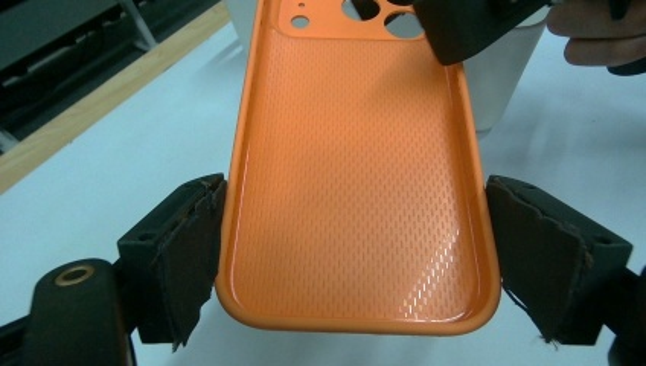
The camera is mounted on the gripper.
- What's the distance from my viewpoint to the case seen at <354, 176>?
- ~10.2cm
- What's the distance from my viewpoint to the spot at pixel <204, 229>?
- ~8.0cm
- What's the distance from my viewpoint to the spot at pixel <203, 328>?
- ~20.7cm
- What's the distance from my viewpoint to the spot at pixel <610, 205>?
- ~22.1cm
